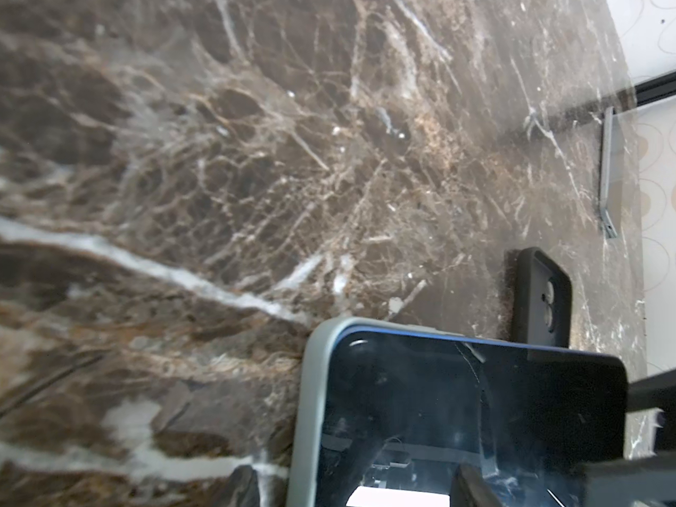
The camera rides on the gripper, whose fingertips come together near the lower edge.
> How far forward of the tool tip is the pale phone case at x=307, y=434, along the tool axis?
Approx. 1.4 cm
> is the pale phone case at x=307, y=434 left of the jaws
Yes
